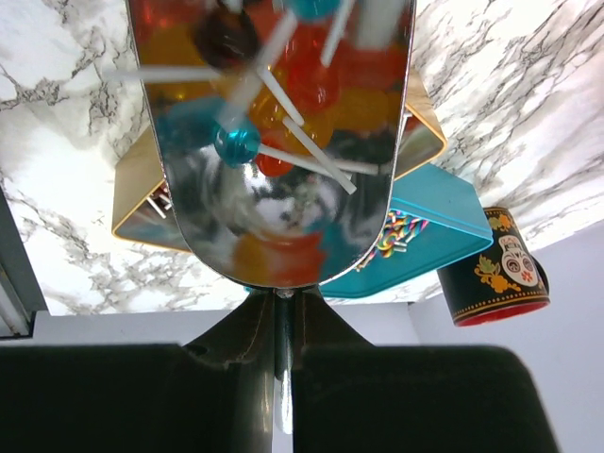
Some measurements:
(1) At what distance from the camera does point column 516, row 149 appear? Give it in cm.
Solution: 31.7 centimeters
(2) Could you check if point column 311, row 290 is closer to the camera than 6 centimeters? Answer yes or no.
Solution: no
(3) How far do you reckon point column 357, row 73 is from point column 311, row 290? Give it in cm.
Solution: 6.3 centimeters
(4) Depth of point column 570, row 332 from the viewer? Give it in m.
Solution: 0.571 meters
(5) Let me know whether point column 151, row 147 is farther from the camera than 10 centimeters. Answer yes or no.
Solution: yes
